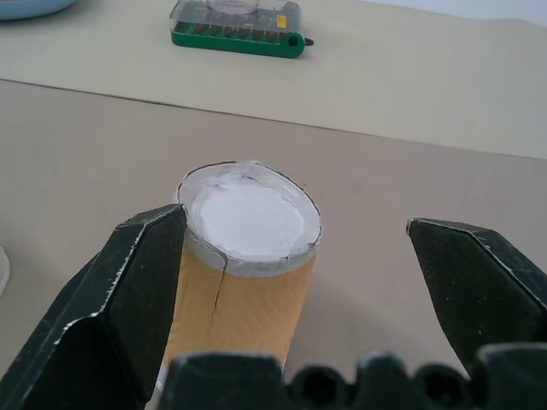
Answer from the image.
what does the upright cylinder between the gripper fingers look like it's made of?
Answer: its brown sides look like cardboard or something similar, with whitish tape around the top.
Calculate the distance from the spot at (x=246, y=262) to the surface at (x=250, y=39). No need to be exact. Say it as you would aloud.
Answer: Fourteen inches
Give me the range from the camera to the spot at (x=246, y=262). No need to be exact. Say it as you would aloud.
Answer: Four inches
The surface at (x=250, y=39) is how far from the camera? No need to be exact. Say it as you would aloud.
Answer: Sixteen inches
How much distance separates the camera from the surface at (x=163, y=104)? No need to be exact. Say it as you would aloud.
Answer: Thirteen inches
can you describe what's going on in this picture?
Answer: a dark gripper is open over a pale table, with a brown cylinder with a white top standing near its left finger. further back there's a small case with a green base and a clear lid, and part of a bluish object shows in the top left corner.
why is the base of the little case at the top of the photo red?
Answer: it isn't red, the base of that case is green.
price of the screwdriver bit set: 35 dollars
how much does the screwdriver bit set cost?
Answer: 35 dollars
